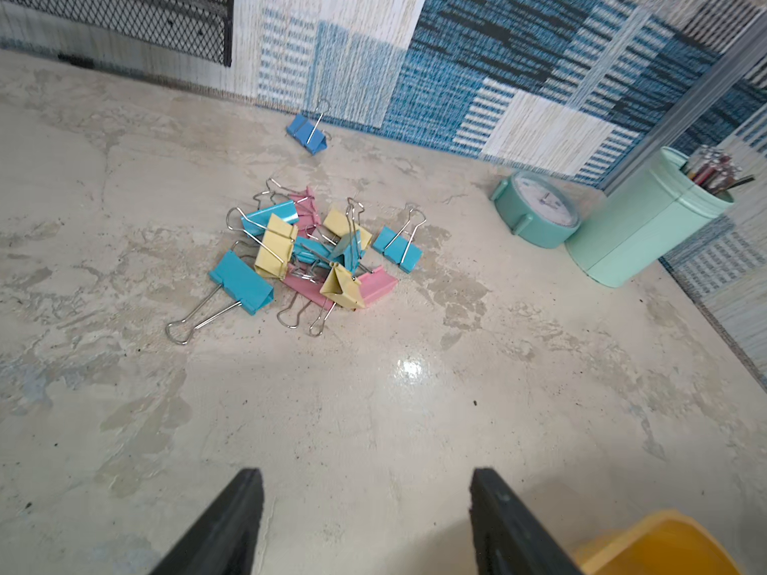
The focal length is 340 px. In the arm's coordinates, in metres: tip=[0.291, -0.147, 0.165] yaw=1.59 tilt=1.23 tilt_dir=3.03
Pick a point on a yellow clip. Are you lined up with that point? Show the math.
Yellow clip: at (340, 288)
Going straight down, the gripper lands at: (285, 554)
Offset right in the image: about 0.012 m
Offset up in the image: about 0.169 m
Image right, in the arm's axes = (cos(yaw), sin(yaw)) = (cos(1.59), sin(1.59)) = (-0.019, 1.000)
Image up, in the arm's axes = (-sin(yaw), cos(yaw)) = (-1.000, -0.019)
Move = offset right * image right + offset up * image up = 0.012 * (-0.019, 1.000) + 0.169 * (-1.000, -0.019) = (-0.169, 0.009) m
New position = tip + move = (0.291, -0.147) + (-0.169, 0.009) = (0.122, -0.138) m
Distance to move = sqrt((-0.169)^2 + 0.009^2) = 0.169 m
Lined up (within 0.02 m)? 0.169 >= 0.02, so no
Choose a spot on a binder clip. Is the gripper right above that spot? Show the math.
Binder clip: at (233, 275)
Going straight down, the gripper lands at: (285, 554)
Offset right in the image: about -0.075 m
Offset up in the image: about 0.174 m
Image right, in the arm's axes = (cos(yaw), sin(yaw)) = (cos(1.59), sin(1.59)) = (-0.019, 1.000)
Image up, in the arm's axes = (-sin(yaw), cos(yaw)) = (-1.000, -0.019)
Move = offset right * image right + offset up * image up = -0.075 * (-0.019, 1.000) + 0.174 * (-1.000, -0.019) = (-0.173, -0.078) m
New position = tip + move = (0.291, -0.147) + (-0.173, -0.078) = (0.118, -0.225) m
Distance to move = sqrt((-0.173)^2 + (-0.078)^2) = 0.190 m
Lined up (within 0.02 m)? 0.190 >= 0.02, so no
